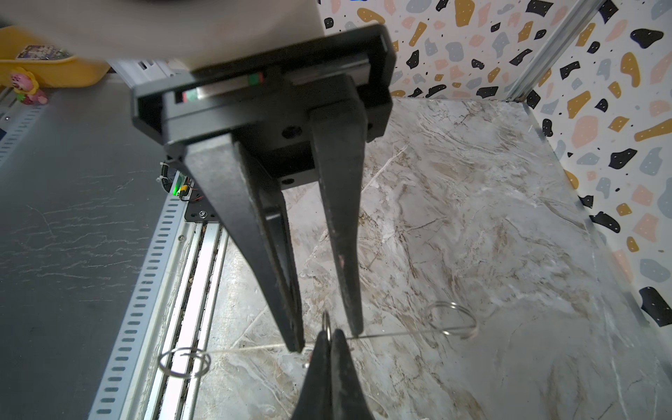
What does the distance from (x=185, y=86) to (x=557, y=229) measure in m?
0.64

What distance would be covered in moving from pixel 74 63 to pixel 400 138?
75.0cm

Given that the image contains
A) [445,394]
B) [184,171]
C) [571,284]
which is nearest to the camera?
[184,171]

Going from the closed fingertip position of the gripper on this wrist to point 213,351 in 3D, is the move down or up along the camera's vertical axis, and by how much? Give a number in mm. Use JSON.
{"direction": "down", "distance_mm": 144}

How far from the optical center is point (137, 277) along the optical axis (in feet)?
1.26

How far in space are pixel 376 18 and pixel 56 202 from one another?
735 millimetres

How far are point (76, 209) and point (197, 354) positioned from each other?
34.7 cm

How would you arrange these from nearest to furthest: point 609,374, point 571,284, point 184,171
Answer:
point 184,171
point 609,374
point 571,284

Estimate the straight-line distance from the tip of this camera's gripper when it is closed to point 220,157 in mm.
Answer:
78

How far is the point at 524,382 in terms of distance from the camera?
1.137 ft

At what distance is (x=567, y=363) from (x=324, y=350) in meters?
0.50

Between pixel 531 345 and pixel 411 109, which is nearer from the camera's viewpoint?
pixel 531 345

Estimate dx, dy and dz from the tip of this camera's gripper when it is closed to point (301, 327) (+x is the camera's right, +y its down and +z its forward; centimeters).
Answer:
(-1.1, -0.4, 0.3)

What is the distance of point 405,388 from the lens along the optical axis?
0.34m

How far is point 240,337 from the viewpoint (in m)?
0.35

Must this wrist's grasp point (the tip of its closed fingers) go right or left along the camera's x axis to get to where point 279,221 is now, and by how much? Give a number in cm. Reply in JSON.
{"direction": "left", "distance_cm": 2.6}

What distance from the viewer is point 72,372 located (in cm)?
32.2

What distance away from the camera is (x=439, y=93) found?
69.1cm

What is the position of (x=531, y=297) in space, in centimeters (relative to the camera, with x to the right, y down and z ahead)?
(34.5, 14.4, 40.4)

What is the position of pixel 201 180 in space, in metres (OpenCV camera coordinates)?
(-0.046, -0.009, 0.083)

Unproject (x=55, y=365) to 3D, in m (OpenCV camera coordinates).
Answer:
(-0.380, 0.203, 0.324)

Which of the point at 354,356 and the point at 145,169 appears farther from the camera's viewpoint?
the point at 145,169

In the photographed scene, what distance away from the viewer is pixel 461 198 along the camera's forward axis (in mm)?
487

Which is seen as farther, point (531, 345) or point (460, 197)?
point (460, 197)

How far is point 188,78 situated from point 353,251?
0.293 ft

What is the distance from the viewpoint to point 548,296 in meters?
0.41

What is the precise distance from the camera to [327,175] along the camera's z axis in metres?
0.08
